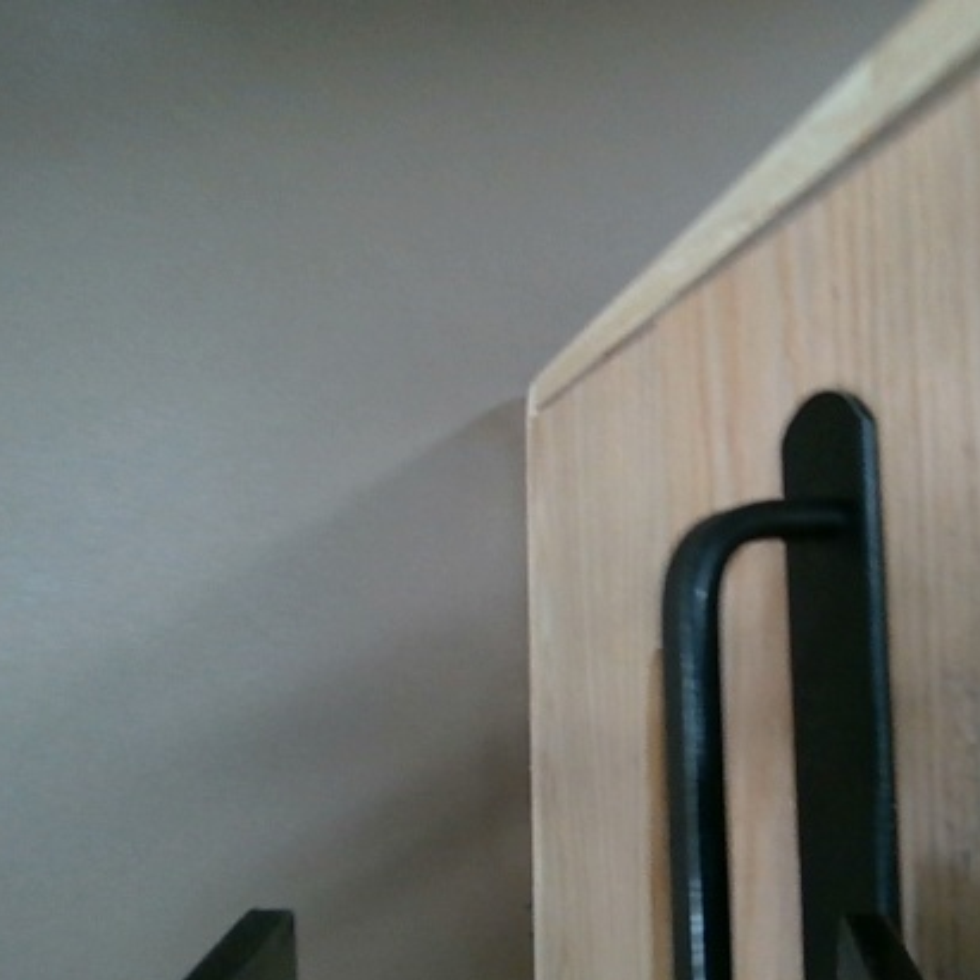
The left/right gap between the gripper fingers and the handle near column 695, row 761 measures 23mm right.
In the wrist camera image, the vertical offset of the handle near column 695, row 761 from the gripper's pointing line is 24mm up.
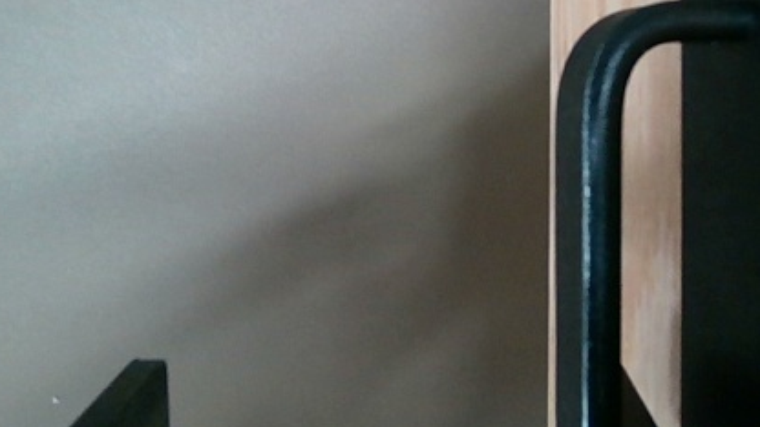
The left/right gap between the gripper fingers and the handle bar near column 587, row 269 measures 38mm right.
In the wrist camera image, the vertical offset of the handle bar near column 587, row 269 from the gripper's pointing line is 35mm up.
